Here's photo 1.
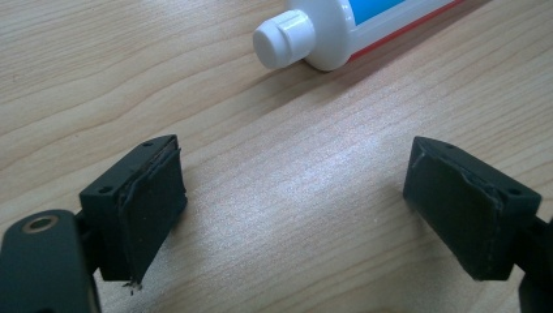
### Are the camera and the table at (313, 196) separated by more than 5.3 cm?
yep

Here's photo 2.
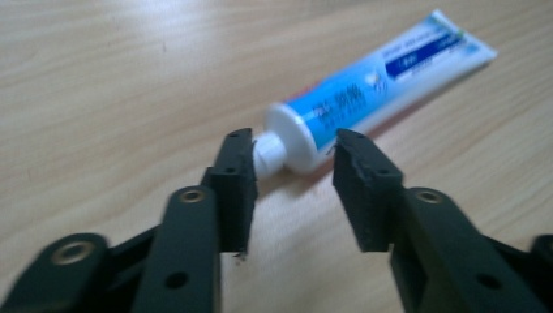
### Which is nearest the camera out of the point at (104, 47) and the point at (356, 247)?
point at (356, 247)

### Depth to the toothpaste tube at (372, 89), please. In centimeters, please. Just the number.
14.9

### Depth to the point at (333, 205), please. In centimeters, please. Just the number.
15.3

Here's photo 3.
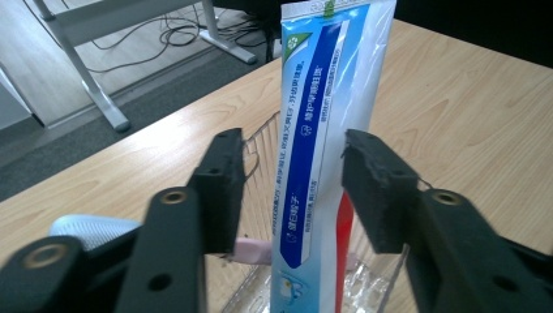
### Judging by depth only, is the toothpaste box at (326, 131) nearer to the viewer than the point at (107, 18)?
yep

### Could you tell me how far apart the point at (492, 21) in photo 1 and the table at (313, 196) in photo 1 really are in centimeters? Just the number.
13.6

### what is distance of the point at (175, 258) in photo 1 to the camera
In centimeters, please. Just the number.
9.7

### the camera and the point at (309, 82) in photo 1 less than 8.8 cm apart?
nope

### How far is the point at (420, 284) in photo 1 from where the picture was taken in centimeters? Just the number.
9.6

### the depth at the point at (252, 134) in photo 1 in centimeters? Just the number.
11.6

